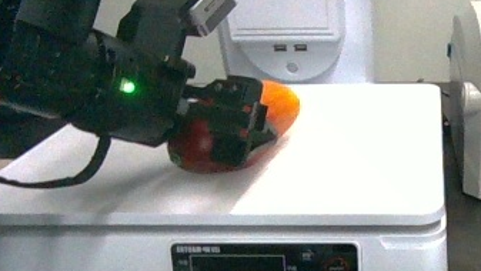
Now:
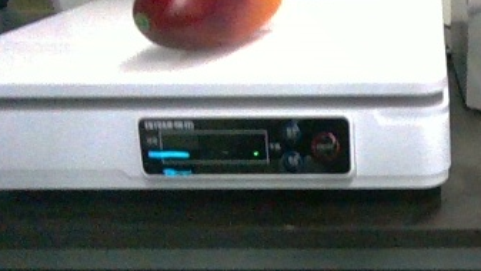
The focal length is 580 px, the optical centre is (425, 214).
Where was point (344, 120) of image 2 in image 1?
[353, 246]
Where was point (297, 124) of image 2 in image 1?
[311, 250]
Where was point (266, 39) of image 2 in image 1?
[284, 152]
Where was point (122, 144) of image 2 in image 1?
[156, 264]
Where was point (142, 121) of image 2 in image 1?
[174, 246]
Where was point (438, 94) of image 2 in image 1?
[436, 223]
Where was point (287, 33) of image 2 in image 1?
[300, 142]
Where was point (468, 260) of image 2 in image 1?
out of view
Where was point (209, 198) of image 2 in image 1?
out of view
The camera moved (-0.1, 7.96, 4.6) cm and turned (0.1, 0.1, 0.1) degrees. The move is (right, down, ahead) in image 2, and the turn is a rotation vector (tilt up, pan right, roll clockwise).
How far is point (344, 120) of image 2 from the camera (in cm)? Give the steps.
Same point in image 1: (353, 246)
Lens distortion: small
Without the rotation = (353, 246) rotated by (-0.1, -0.1, -0.1) degrees = (352, 247)
Shift in y = 247 - 120 = 127 px
Pixels from centre = 247 - 214 = 33 px
Depth = (focal length * move down - pixels from centre * move ahead) / shift = (580 * 7.96 - 33 * 4.6) / 127 = (4616.8 - 151.8) / 127 = 4465 / 127 = 35.2 cm
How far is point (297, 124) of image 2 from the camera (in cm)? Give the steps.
Same point in image 1: (311, 250)
Lens distortion: small
Without the rotation = (311, 250) rotated by (-0.1, -0.1, -0.1) degrees = (310, 251)
Shift in y = 251 - 124 = 127 px
Pixels from centre = 251 - 214 = 37 px
Depth = (focal length * move down - pixels from centre * move ahead) / shift = (580 * 7.96 - 37 * 4.6) / 127 = (4616.8 - 170.2) / 127 = 4446.6 / 127 = 35.0 cm
